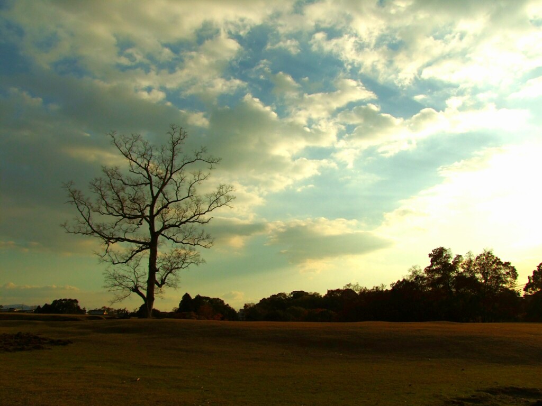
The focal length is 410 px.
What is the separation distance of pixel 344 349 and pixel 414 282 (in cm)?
5024

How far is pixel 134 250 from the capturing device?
39312 millimetres

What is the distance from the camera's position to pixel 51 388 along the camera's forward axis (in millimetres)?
12078

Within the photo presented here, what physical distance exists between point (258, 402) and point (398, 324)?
88.5 feet

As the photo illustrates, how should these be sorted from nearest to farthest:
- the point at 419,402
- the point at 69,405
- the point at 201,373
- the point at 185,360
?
the point at 69,405 < the point at 419,402 < the point at 201,373 < the point at 185,360

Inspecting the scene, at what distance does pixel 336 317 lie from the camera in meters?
70.3

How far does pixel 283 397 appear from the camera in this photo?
41.2 ft

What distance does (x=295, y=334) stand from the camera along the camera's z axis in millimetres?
27609

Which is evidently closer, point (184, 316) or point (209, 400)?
point (209, 400)

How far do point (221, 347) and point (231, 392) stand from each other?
1180 cm

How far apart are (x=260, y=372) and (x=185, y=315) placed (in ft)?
180

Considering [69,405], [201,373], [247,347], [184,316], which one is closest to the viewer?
[69,405]

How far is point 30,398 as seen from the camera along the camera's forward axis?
35.1ft

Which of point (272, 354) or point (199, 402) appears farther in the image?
point (272, 354)

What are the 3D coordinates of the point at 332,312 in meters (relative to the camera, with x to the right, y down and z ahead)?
(11.53, 20.61, 77.69)

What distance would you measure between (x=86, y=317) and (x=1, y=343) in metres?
20.1

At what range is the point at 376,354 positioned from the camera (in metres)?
22.9

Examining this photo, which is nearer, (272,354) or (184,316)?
(272,354)

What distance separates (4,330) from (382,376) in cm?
2637

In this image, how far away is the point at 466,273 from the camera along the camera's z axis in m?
75.2

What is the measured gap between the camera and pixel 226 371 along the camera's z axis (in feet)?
56.9

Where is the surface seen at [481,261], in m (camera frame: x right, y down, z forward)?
(38.87, 10.88, 75.94)

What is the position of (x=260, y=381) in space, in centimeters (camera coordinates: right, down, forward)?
(-38, 660, 1522)
